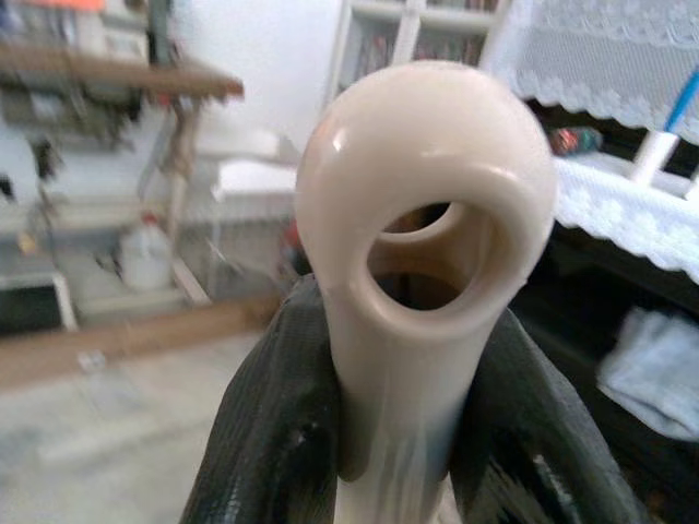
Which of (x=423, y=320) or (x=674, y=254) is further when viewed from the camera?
(x=674, y=254)

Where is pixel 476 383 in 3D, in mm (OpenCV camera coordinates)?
(18, 18, 65)

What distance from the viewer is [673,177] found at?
87.2cm

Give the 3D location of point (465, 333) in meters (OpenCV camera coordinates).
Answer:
(0.014, 0.009, 0.057)

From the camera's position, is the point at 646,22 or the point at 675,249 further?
the point at 646,22

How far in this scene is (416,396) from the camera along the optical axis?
2.40 inches

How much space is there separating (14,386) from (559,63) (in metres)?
1.43

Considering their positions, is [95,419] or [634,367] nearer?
[634,367]

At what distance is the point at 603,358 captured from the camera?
0.78 m

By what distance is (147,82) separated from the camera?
0.94 meters

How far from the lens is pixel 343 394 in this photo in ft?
0.21

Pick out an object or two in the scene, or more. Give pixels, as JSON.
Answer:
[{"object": "beige broom handle", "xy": [425, 224]}]

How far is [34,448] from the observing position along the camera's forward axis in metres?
0.86

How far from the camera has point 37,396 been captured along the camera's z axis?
0.95 meters

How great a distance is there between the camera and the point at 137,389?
102.0 centimetres

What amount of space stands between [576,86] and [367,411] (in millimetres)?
1158

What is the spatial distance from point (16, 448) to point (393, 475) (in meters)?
1.07

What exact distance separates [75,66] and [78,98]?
0.543 feet
